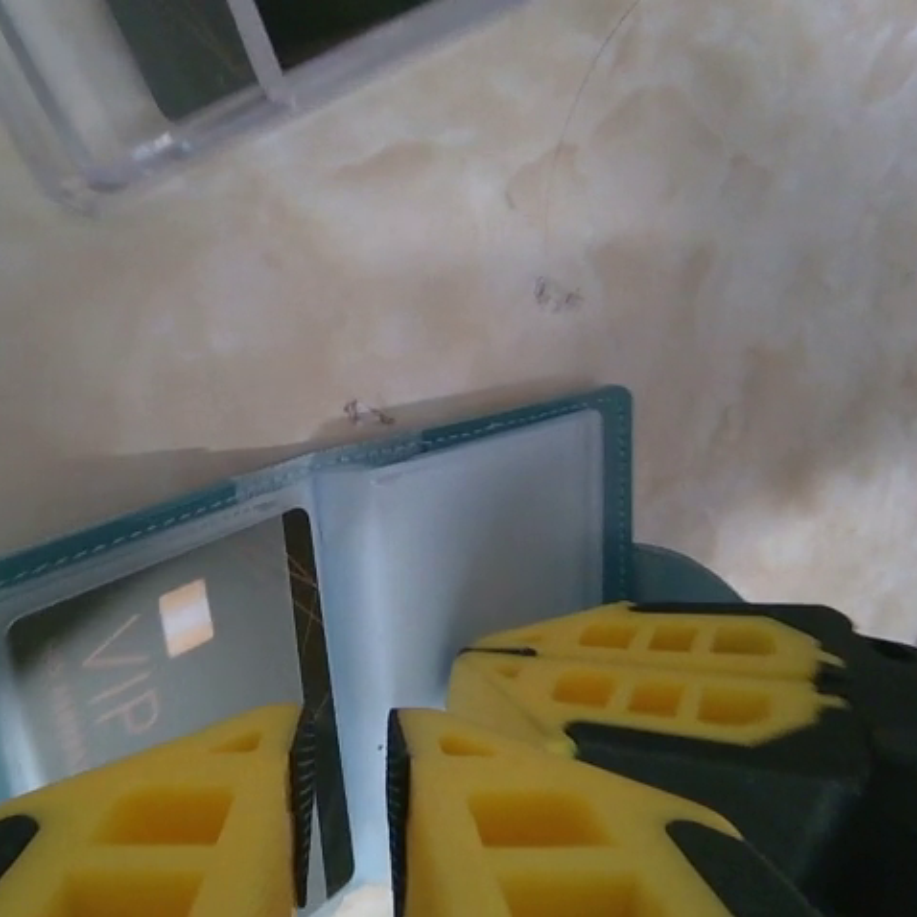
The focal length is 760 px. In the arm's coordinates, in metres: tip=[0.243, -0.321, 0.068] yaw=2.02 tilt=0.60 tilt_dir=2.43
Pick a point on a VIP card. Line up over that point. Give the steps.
VIP card: pixel (158, 635)
Going straight down, the gripper lands at: (222, 619)
Error right in the picture ~ -0.012 m
Error up in the picture ~ 0.000 m
Picture right, in the arm's axes = (cos(yaw), sin(yaw)) = (cos(2.02), sin(2.02)) = (-0.434, 0.901)
Picture up, in the arm's axes = (-sin(yaw), cos(yaw)) = (-0.901, -0.434)
Move = error right * picture right + error up * picture up = -0.012 * (-0.434, 0.901) + 0.000 * (-0.901, -0.434) = (0.005, -0.011) m
Target = tip + move = (0.243, -0.321) + (0.005, -0.011) = (0.248, -0.332) m
Length of the move = sqrt(0.005**2 + (-0.011)**2) = 0.012 m
Already lined up (within 0.02 m)? 0.012 < 0.02, so yes
